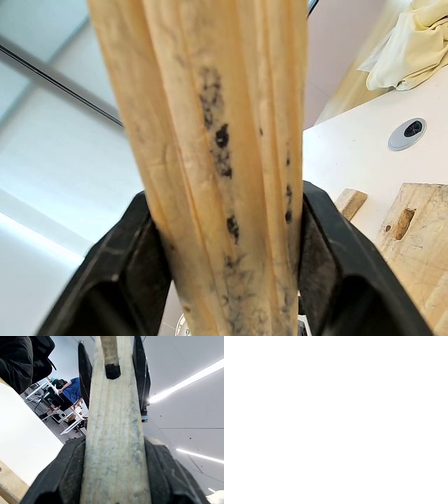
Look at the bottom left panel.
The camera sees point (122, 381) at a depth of 10 centimetres.
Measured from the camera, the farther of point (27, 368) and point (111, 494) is point (27, 368).
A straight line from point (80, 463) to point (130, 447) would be 3 centimetres long.
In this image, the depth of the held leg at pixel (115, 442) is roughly 8 centimetres.
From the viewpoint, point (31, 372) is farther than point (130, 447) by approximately 61 centimetres.
